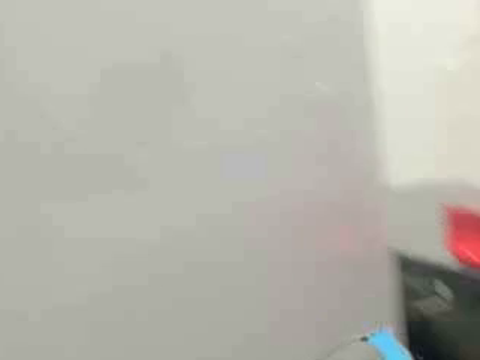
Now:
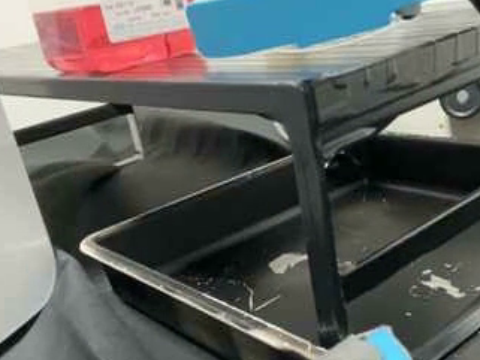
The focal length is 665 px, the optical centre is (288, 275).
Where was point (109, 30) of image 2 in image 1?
out of view
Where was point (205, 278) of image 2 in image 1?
out of view
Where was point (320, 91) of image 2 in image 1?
out of view
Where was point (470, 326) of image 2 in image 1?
out of view
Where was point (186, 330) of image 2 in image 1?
out of view
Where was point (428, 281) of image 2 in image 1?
out of view
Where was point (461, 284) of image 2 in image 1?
out of view
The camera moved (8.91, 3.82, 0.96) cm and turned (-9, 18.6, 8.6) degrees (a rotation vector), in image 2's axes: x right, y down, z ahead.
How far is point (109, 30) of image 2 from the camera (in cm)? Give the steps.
In image 1: out of view, so can't triangulate
Depth ≈ 32.2 cm
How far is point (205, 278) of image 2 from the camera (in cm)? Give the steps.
In image 1: out of view, so can't triangulate
Depth ≈ 43.2 cm
